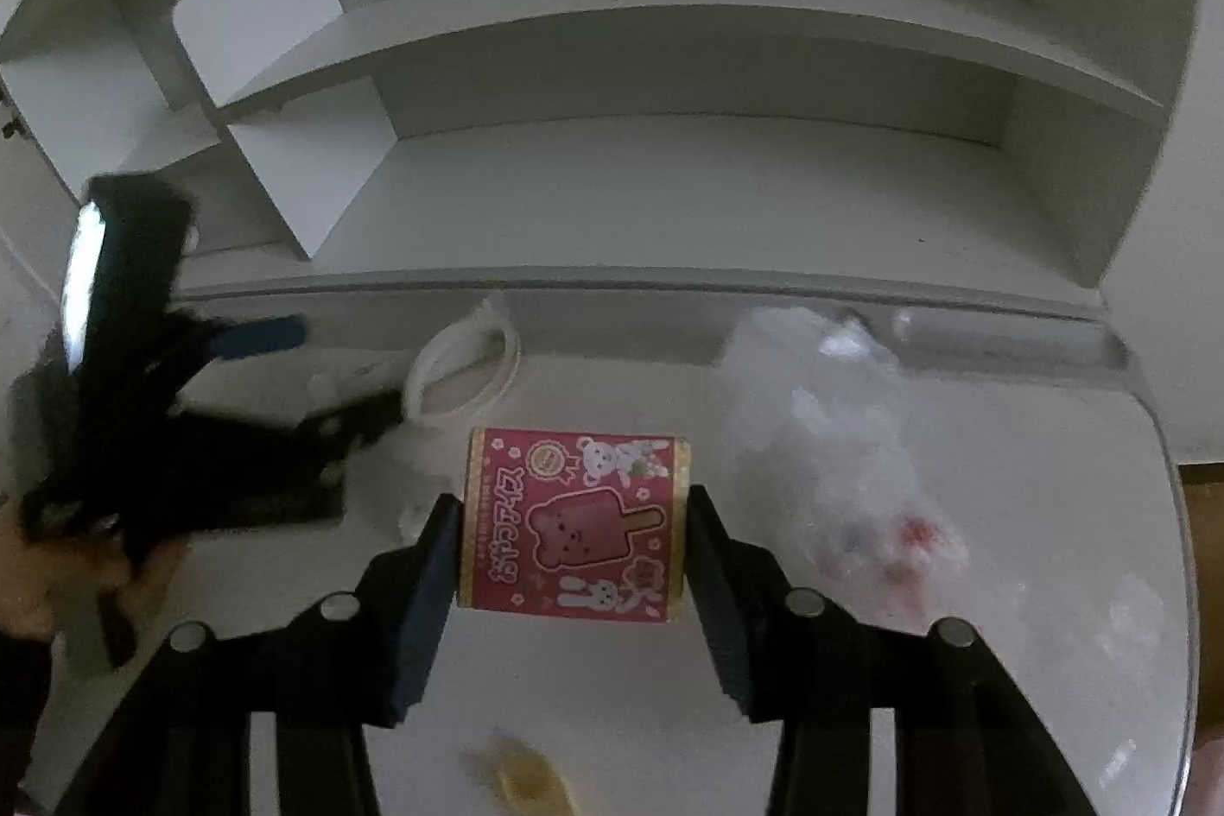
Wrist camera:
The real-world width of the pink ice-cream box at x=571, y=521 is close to 0.05 meters.
